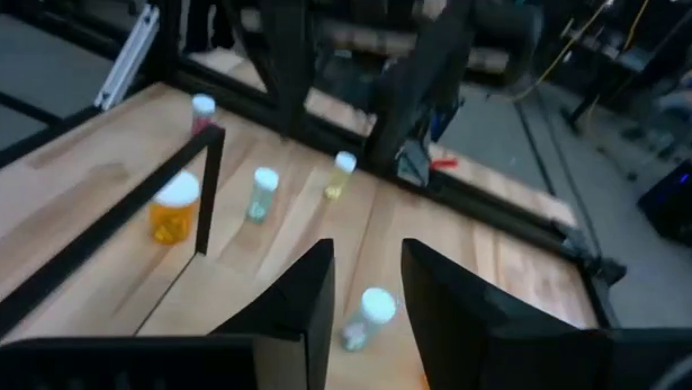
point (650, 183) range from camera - 328 centimetres
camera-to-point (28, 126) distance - 141 centimetres
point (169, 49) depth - 52 centimetres
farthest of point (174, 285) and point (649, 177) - point (649, 177)
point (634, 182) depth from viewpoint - 330 centimetres
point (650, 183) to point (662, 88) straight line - 102 centimetres
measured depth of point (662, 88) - 356 centimetres
